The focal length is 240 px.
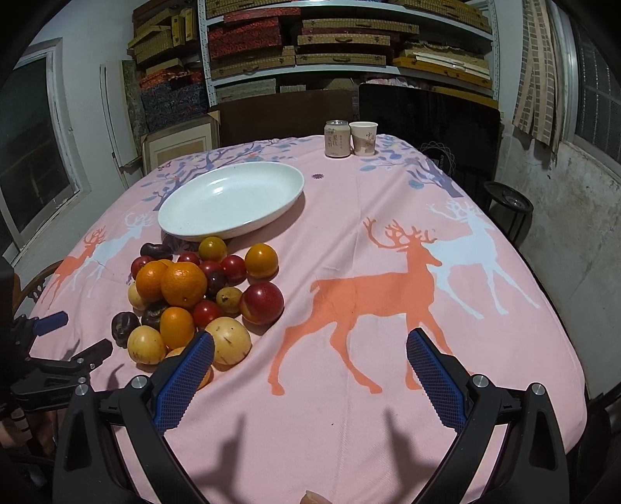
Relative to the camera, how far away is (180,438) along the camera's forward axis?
0.425ft

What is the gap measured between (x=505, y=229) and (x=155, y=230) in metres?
1.86

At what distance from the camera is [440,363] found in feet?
0.25

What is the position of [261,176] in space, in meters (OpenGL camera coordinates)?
(-0.103, 0.176, -0.450)

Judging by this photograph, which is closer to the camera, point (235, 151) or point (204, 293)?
point (204, 293)

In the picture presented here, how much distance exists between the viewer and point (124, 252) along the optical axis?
0.32 meters

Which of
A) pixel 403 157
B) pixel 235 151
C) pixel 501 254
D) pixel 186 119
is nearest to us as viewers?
pixel 501 254

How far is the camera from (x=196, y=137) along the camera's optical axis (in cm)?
124.7

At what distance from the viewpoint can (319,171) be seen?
491 millimetres

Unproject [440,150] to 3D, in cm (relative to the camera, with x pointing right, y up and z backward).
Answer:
(80.0, 71.0, -121.0)

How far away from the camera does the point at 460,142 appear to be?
1162mm

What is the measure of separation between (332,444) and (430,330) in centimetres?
13.3

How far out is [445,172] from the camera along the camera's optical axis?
50.75 inches

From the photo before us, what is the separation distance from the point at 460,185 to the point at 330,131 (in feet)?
4.28

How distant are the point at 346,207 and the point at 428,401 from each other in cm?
29.2

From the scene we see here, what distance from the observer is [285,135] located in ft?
4.29

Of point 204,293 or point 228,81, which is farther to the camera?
point 228,81
